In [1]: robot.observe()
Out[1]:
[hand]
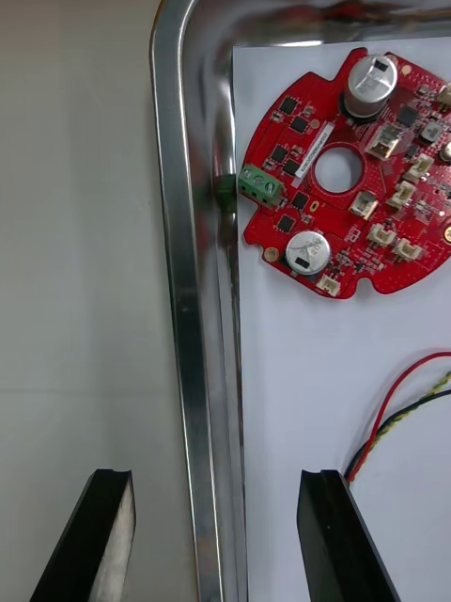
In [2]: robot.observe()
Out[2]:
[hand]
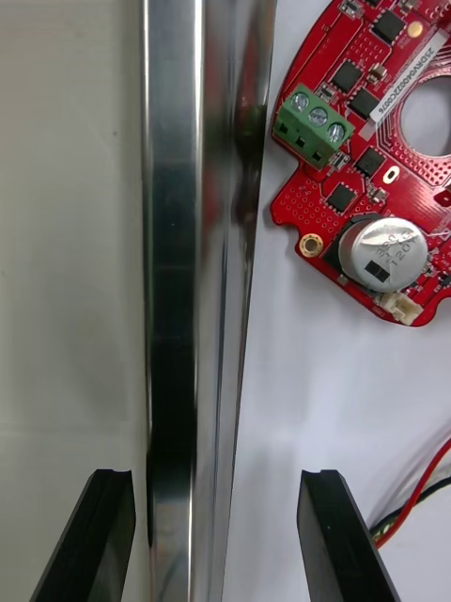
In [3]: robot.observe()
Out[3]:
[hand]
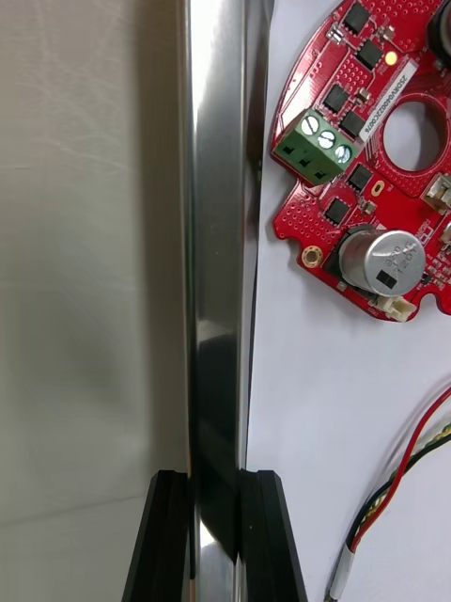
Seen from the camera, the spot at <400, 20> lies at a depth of 10.6 cm.
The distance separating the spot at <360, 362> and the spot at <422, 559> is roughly 12.4 cm.
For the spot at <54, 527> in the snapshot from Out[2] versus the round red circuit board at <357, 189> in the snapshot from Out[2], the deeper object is the spot at <54, 527> in the snapshot from Out[2].
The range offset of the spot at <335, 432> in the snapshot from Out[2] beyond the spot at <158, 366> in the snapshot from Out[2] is 4.2 cm.
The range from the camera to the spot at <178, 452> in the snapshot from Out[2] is 8.2 cm.
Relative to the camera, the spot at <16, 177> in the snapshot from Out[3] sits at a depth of 9.0 cm.
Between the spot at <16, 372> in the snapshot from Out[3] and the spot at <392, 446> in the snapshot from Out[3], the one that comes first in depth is the spot at <16, 372> in the snapshot from Out[3].
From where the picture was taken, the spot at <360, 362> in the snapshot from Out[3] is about 13.9 cm away.
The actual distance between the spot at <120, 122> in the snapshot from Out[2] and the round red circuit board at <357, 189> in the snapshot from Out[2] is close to 6.2 cm.
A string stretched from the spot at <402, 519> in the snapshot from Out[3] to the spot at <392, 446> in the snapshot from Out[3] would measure 4.5 cm.
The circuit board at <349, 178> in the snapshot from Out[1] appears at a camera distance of 14.8 cm.
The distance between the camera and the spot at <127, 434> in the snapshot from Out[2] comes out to 11.9 cm.
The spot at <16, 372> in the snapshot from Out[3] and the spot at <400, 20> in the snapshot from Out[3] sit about 14.9 cm from each other.
